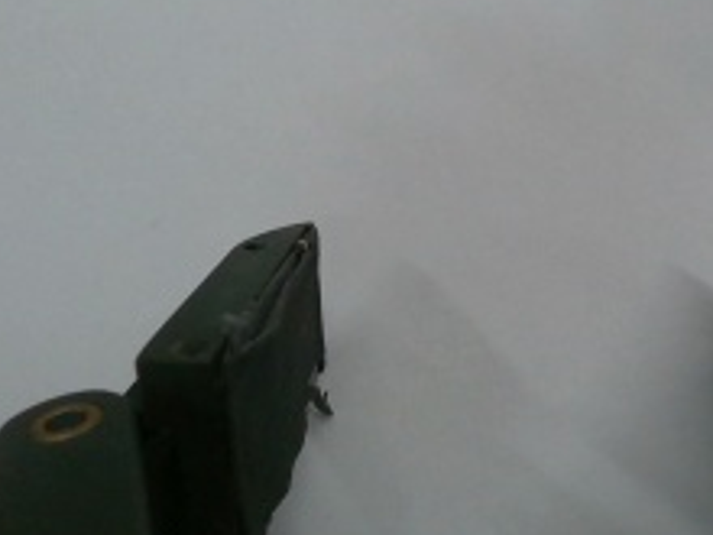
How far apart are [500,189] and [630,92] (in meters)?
0.033

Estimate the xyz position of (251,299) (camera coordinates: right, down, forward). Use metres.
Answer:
(-0.010, 0.003, 0.074)

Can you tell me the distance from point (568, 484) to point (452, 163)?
0.058m

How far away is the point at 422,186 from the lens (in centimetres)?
12.3

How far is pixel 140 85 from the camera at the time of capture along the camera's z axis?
0.472 ft

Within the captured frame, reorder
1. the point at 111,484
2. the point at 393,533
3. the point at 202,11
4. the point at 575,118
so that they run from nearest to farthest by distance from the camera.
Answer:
the point at 111,484 < the point at 393,533 < the point at 575,118 < the point at 202,11

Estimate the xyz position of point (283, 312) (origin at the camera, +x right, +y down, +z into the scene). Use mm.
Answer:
(-7, 5, 77)

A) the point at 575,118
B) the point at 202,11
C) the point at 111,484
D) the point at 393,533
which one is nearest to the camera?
the point at 111,484

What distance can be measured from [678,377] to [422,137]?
0.200 ft

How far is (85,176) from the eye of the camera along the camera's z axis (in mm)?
135

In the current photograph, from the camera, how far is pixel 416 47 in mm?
139

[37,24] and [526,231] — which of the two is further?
[37,24]

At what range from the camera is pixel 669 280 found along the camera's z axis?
0.108 m

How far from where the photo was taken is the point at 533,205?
0.118m

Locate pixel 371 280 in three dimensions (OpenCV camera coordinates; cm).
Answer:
(0.3, 0.2, 11.7)

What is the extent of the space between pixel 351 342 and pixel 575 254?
0.039 metres

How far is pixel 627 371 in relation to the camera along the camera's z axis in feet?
0.337

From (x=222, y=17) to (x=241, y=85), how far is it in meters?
0.020

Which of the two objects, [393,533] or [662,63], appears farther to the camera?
[662,63]

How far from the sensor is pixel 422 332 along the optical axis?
0.111m

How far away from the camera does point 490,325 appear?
0.360ft

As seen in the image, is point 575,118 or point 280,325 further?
point 575,118
